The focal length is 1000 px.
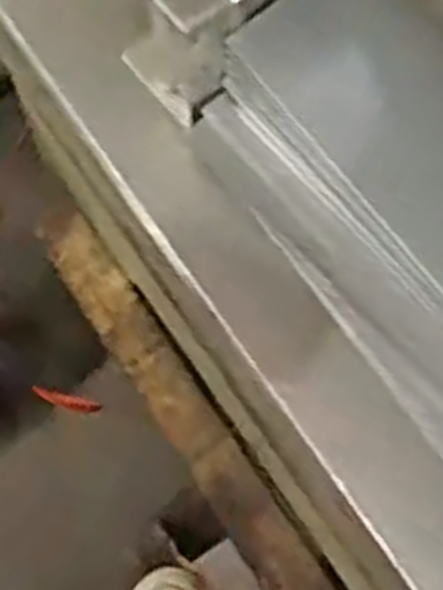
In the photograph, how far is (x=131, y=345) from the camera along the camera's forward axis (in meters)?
1.342

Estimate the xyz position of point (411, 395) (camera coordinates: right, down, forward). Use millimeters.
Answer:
(102, 53, 550)

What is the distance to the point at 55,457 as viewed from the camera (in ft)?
4.909

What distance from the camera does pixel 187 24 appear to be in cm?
47.6

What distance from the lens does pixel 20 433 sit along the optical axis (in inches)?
56.99

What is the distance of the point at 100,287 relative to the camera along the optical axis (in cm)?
135.2

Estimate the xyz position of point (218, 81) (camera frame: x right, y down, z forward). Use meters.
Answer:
(-0.002, -0.118, 0.548)

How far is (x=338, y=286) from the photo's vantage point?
55.2 cm

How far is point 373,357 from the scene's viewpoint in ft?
1.821

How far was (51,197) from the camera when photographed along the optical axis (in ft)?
5.044

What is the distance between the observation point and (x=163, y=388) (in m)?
1.321
